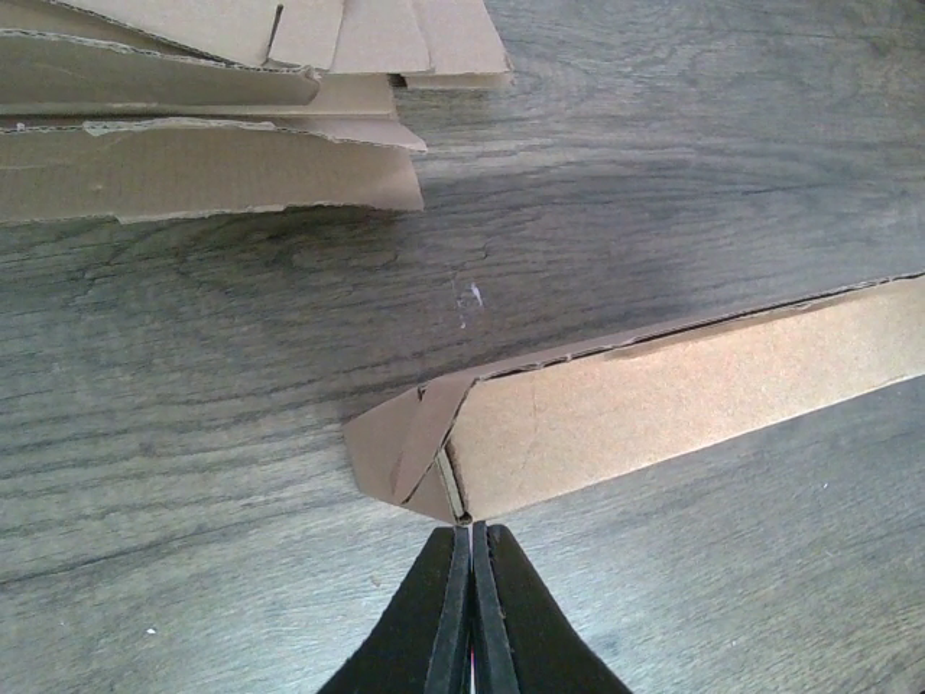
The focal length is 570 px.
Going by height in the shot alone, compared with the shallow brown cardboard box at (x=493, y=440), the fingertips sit lower.
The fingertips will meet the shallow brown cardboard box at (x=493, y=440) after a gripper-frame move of 0 inches to the right, 0 inches up and 1 inch forward.
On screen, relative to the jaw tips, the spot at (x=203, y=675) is lower.
